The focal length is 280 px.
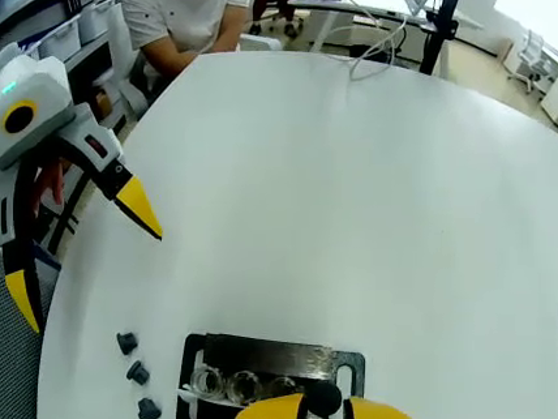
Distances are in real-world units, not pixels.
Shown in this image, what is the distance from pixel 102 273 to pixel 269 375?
0.645 feet

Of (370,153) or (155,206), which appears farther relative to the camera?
(370,153)

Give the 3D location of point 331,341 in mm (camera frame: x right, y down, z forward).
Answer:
(38, 97, 185)

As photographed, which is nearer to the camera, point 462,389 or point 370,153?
point 462,389

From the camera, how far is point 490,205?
0.258 metres

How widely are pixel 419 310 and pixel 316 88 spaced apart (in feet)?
1.117

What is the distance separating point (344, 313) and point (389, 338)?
0.041 metres

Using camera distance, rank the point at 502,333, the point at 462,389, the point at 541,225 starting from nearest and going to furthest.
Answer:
the point at 462,389
the point at 502,333
the point at 541,225

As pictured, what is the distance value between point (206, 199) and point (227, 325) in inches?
4.99

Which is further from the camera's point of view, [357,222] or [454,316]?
[357,222]

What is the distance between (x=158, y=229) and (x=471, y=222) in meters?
0.298

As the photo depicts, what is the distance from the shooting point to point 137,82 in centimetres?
79.0

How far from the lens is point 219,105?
0.372 metres

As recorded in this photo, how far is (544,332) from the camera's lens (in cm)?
16.3

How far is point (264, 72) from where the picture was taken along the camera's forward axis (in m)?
0.433

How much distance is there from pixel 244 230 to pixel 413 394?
198mm

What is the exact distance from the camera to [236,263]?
0.227 metres

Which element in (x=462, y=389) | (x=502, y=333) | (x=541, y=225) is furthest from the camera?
(x=541, y=225)

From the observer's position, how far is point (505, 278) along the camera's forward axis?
20.3 cm

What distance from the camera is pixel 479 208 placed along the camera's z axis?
25.5 centimetres

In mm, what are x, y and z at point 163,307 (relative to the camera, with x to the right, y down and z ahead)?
(-99, 76, 207)

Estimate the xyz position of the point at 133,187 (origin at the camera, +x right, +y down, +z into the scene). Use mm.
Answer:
(-107, -21, 185)

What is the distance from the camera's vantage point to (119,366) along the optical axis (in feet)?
0.582
